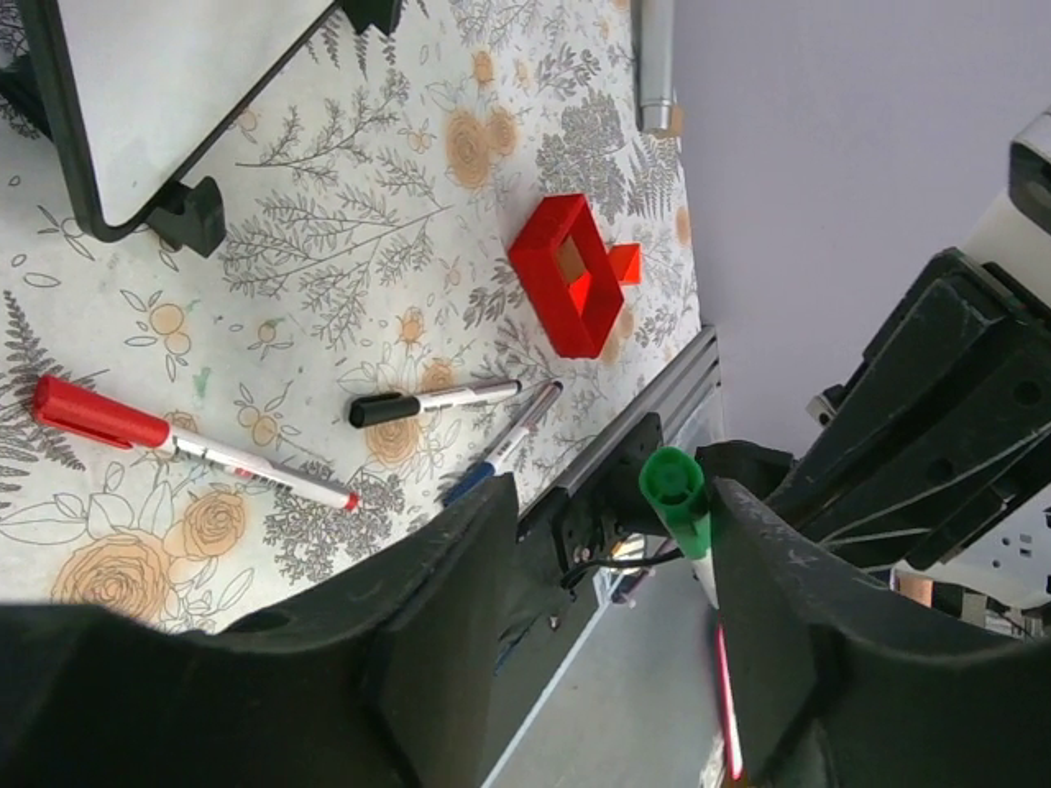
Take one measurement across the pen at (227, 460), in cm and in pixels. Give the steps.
Actual size ≈ 13.8 cm
Edge pixels: (34, 396), (357, 503)
Apparent size = sqrt((357 - 34)^2 + (503 - 396)^2) = 340 px
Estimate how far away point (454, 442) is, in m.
0.417
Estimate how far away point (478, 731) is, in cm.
11.1
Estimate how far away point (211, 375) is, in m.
0.278
